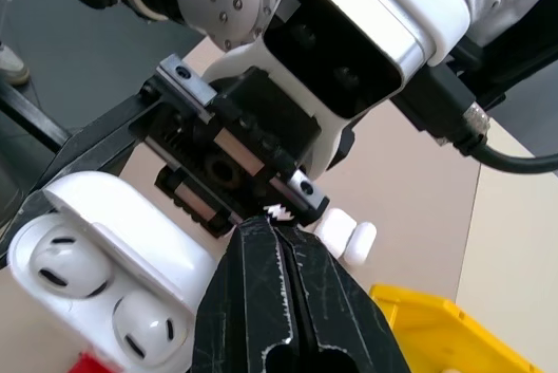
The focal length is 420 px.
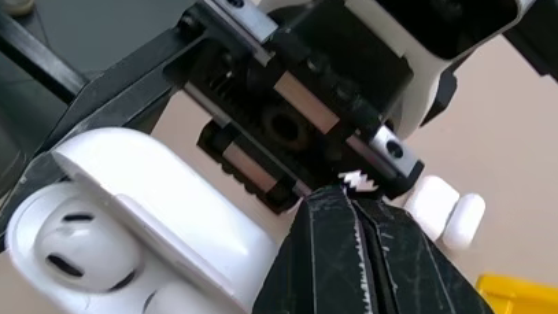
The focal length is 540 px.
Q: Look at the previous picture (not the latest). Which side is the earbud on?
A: Left
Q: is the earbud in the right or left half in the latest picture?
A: Left
